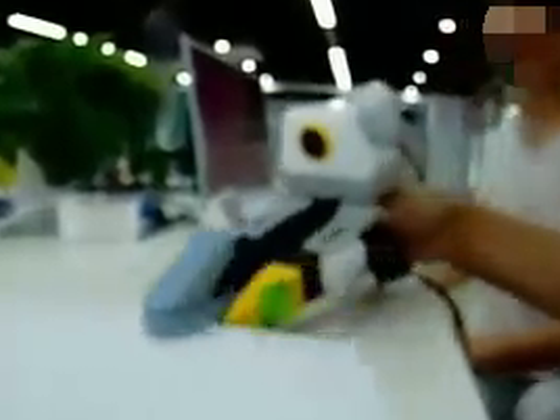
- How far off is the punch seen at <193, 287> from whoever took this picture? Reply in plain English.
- Roughly 0.213 m from the viewpoint.
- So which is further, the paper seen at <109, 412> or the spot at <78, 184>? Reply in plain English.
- The spot at <78, 184> is the farther one.
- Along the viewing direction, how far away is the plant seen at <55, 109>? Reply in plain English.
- Somewhere near 0.444 m.
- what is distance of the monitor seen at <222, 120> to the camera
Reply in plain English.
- Estimated at 0.666 m.
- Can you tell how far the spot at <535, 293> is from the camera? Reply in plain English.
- It's roughly 0.339 m from the lens.
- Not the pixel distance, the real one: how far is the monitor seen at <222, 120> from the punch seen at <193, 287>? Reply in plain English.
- It's about 0.488 m.
